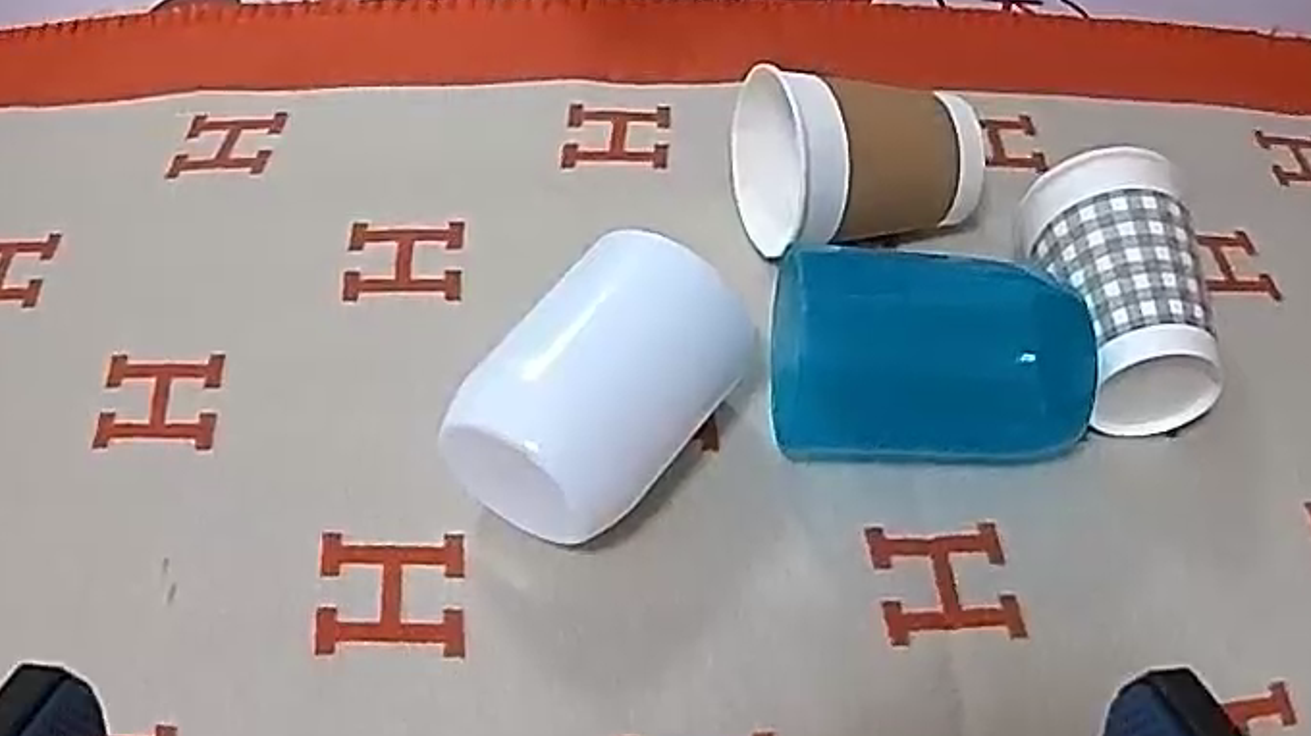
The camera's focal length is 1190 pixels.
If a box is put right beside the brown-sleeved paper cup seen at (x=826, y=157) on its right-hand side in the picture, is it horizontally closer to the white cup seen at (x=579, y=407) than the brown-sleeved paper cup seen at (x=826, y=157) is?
no
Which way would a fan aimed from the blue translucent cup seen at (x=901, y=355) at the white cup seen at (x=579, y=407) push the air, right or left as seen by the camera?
left
